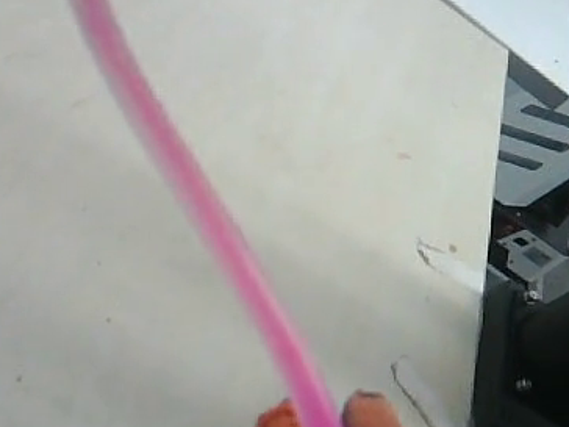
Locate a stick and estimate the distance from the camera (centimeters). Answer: (203, 213), 42 cm
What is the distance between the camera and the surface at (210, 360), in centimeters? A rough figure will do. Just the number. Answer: 37
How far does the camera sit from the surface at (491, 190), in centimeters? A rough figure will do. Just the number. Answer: 57
